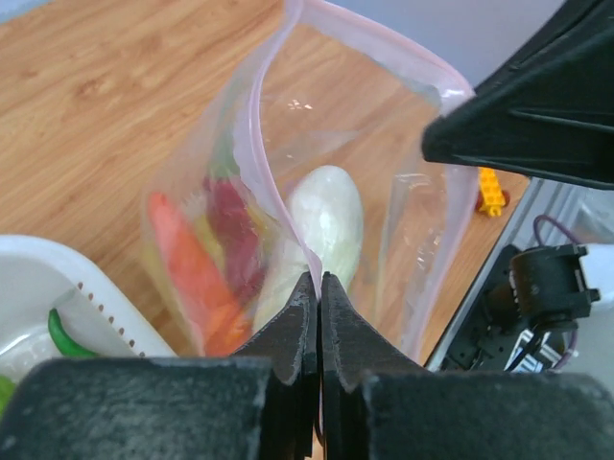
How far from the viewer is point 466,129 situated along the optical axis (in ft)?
0.54

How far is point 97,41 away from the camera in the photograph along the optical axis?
1.921 ft

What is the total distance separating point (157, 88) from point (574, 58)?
1.773 ft

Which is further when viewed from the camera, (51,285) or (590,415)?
(51,285)

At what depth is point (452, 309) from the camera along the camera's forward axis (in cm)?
52.9

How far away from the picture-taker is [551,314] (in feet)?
1.36

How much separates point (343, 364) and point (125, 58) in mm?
629

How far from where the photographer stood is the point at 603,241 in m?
0.63

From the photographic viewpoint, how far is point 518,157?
16.9 cm

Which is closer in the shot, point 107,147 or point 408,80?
point 408,80

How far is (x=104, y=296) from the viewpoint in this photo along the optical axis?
1.013 feet

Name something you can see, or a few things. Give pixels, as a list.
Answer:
- orange carrot [183, 254]
- pink zipper strip [260, 144]
- white cabbage [327, 216]

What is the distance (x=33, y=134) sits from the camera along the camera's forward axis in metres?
0.51

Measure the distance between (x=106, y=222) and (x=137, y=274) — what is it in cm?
7.3

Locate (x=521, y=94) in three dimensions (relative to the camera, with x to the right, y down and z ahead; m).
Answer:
(0.082, -0.052, 0.154)

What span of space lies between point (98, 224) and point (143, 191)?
63 millimetres

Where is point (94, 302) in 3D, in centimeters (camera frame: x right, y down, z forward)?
(-15.5, 5.3, 30.8)

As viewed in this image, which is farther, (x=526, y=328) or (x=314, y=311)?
(x=526, y=328)
